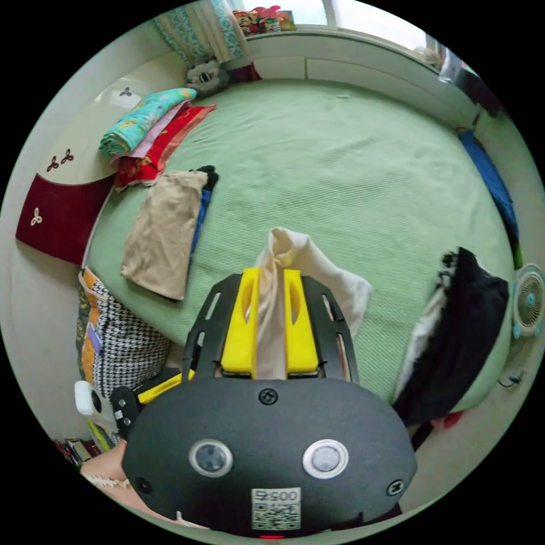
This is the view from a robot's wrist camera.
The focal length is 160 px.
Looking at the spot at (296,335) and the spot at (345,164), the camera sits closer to the spot at (296,335).
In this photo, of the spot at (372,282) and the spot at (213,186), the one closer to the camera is the spot at (372,282).
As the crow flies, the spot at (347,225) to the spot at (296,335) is 30.0 cm.
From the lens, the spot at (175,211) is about 31.6 cm away.
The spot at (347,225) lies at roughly 29.9 cm from the camera.
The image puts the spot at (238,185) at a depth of 36.3 cm.
